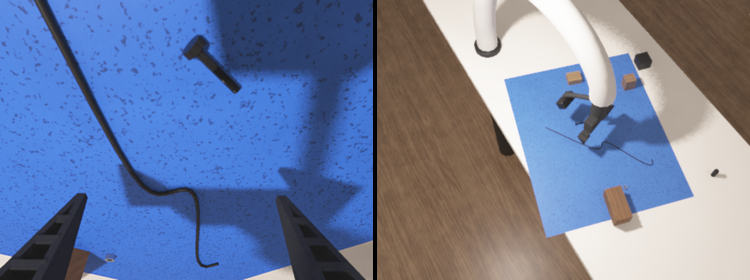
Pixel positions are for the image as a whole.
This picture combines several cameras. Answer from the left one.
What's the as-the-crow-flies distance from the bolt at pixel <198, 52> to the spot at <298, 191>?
In the real scene, the bolt at pixel <198, 52> and the spot at <298, 191> are separated by 13.0 cm, point to point.
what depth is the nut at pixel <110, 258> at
The nut at pixel <110, 258> has a depth from the camera of 23.9 cm.
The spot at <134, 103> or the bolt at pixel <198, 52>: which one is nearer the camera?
Between the spot at <134, 103> and the bolt at pixel <198, 52>, the one more in the foreground is the bolt at pixel <198, 52>.
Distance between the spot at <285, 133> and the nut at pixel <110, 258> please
The real-world distance between the spot at <285, 133> and the nut at pixel <110, 258> is approximately 22.6 cm.
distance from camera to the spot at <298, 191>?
The photo places the spot at <298, 191> at a depth of 15.9 cm.
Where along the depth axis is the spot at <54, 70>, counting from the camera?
From where the picture was taken, the spot at <54, 70> is about 9.7 cm away.
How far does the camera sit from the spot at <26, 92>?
Seen from the camera, the spot at <26, 92> lies at a depth of 10.5 cm.
